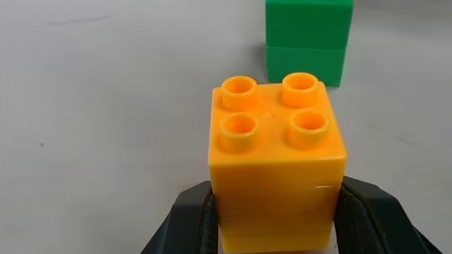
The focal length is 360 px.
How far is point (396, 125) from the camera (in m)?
0.14
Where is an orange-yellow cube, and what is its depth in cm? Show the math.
Location: (277, 152)
Edges: (209, 166), (346, 158)
Apparent span = √((346 − 209)² + (166 − 158)²) = 137 px
Real span ≈ 3.1 cm
Depth = focal length × real span ÷ apparent span = 360 × 3.1 ÷ 137 = 8.1 cm
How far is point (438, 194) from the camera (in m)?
0.12
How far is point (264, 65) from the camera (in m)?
0.17
